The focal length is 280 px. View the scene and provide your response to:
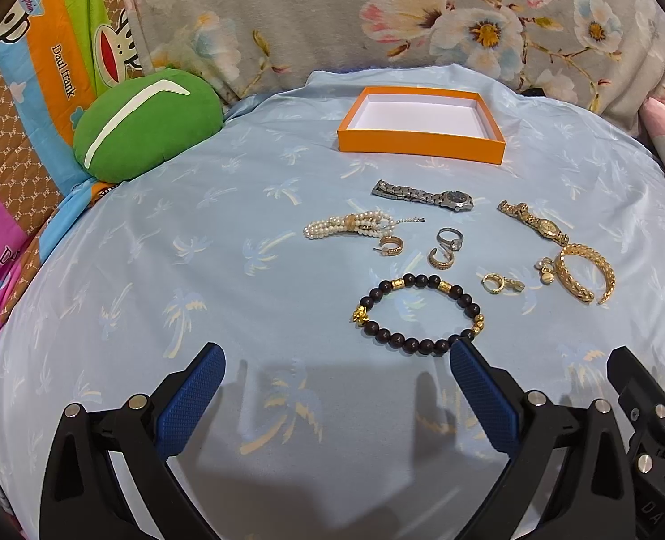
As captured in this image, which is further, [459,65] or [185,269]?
[459,65]

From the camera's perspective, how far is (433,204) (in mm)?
224

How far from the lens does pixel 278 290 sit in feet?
0.588

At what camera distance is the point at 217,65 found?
459 millimetres

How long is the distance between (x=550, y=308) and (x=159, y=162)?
616 millimetres

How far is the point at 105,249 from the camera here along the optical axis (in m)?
0.254

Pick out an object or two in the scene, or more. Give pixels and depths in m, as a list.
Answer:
- empty orange box (420, 143): 0.284 m
- jewelry (447, 251): 0.181 m

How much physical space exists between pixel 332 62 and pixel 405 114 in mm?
236

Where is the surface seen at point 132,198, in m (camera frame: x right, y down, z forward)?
(-0.317, -0.110, 0.342)

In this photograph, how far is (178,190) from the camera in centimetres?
32.0

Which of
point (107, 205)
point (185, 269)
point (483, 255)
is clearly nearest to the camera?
point (483, 255)

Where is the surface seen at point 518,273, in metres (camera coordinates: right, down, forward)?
(0.129, 0.003, 0.160)

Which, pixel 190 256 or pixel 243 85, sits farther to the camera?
pixel 243 85

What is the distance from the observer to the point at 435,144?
0.279 meters

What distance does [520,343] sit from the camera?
0.412 ft

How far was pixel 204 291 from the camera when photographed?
0.185 meters

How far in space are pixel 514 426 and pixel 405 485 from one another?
6.3 centimetres

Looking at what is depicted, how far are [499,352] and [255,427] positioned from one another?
0.134 meters
